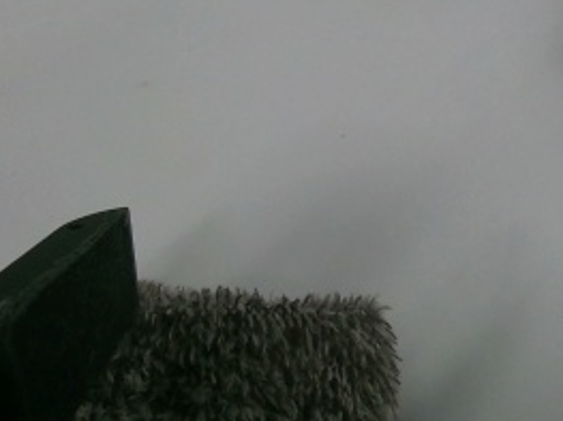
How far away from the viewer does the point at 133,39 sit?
199 mm

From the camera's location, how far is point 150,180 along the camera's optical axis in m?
0.162

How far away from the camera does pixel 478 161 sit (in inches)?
6.26

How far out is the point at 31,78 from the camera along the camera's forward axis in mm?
190

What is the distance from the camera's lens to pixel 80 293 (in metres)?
0.076

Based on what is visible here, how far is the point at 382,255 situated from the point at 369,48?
0.309 ft

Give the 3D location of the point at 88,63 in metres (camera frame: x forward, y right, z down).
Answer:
(0.193, -0.079, -0.061)

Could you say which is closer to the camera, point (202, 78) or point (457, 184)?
point (457, 184)

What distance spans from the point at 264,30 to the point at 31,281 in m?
0.159

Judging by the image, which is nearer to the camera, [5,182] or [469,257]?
[469,257]

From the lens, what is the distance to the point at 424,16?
0.652 feet

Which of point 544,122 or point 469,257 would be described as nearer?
point 469,257

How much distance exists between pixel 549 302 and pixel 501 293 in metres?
0.014

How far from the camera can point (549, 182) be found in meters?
0.153

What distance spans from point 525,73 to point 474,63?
21 millimetres

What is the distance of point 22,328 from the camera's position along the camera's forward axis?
0.063 m

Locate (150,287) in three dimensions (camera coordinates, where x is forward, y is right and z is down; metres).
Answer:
(0.139, -0.038, 0.022)
